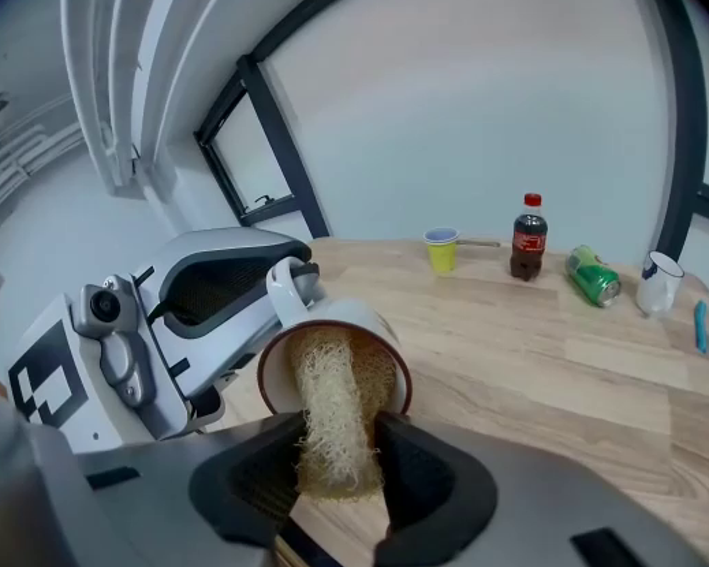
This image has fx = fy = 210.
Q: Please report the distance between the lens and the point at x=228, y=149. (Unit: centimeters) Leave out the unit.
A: 133.5
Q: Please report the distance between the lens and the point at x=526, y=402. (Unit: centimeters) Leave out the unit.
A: 18.6
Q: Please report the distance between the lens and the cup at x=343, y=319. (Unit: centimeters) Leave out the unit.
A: 8.8
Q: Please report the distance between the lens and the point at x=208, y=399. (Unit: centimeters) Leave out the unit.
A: 10.7
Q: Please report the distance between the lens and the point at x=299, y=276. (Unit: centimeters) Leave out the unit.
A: 10.8
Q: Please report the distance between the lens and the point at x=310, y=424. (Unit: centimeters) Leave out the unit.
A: 8.7
